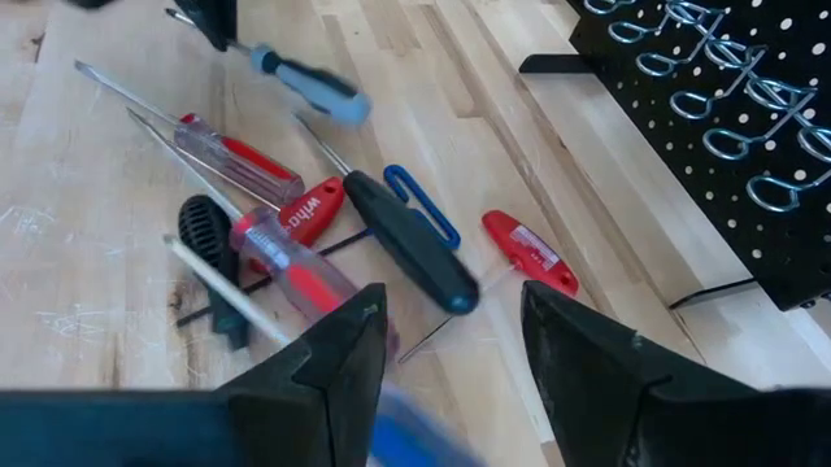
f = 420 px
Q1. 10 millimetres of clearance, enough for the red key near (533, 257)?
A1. No.

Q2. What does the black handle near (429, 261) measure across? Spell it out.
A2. Twenty-nine millimetres.

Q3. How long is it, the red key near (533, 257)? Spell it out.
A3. Seventy-seven millimetres.

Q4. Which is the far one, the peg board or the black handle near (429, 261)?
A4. The peg board.

